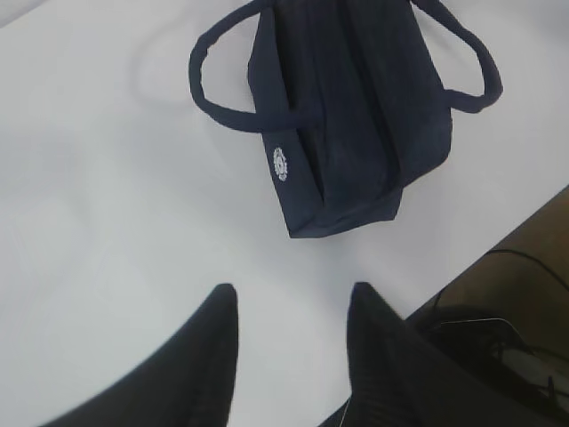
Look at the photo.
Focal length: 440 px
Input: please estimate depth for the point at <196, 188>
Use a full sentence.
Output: The point at <196, 188> sits 506 mm from the camera.
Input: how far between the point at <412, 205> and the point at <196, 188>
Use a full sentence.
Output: The point at <412, 205> and the point at <196, 188> sit about 248 mm from each other.
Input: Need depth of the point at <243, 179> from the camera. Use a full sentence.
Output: The camera sees the point at <243, 179> at a depth of 508 mm.
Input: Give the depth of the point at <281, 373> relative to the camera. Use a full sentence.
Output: The point at <281, 373> lies at roughly 460 mm from the camera.
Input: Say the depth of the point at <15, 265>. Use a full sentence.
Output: The point at <15, 265> has a depth from the camera of 489 mm.
